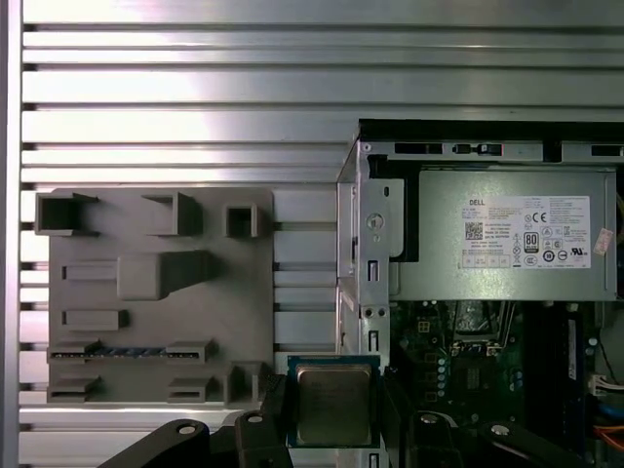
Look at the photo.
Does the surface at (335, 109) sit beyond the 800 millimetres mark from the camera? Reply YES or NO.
NO
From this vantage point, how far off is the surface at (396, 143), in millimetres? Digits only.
215
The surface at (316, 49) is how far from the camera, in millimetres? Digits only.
385
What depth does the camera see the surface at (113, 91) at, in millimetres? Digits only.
384
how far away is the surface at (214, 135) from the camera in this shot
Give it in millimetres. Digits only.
383
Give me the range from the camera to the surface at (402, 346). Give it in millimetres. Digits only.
361
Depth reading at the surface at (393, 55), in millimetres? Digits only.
385
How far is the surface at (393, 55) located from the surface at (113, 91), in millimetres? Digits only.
284
